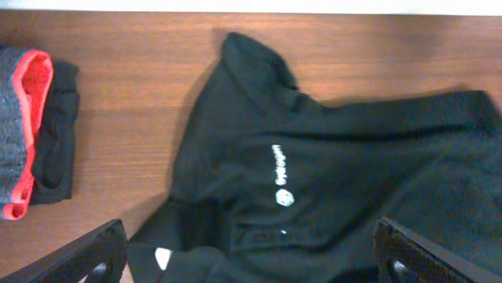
Prompt: lateral delta fingertips to the point @ x=329, y=181
(in centimetres) Round it. Just the number. Count right as positive.
Response: 12

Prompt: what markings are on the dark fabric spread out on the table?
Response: it has a few small whitish marks that look like a printed logo or lettering.

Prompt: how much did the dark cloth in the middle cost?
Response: can't tell from a photo

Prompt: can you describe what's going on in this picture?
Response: a dark, rumpled piece of fabric is spread over a brown wooden-looking surface. at the left there's another bundle of cloth in grey-blue and black with a bright pinkish-red edge. dark gripper parts poke in at the bottom corners.

Prompt: how far forward along the gripper's axis is the point @ x=329, y=181 relative to the finger tips
(in centimetres) Round it. Just the number.
Response: 25

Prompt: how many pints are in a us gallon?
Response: there are 8 pints in a us gallon.

